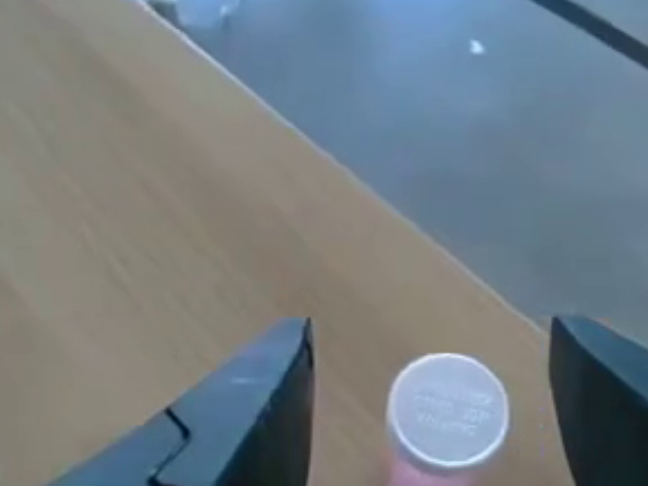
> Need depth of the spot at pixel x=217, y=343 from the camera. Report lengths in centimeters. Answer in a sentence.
In camera coordinates, the spot at pixel x=217, y=343 has a depth of 24.4 centimetres.
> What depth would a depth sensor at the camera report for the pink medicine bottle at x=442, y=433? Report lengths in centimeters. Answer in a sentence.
The estimated depth of the pink medicine bottle at x=442, y=433 from the camera is 15.7 centimetres.
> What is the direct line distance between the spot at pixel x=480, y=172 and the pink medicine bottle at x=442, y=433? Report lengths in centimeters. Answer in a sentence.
The distance of the spot at pixel x=480, y=172 from the pink medicine bottle at x=442, y=433 is about 142.7 centimetres.
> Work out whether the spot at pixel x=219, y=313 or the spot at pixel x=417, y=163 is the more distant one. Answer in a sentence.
Of the pair the spot at pixel x=219, y=313 and the spot at pixel x=417, y=163, the one farther out is the spot at pixel x=417, y=163.
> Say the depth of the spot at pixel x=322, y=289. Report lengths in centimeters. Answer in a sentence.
In this image, the depth of the spot at pixel x=322, y=289 is roughly 25.4 centimetres.
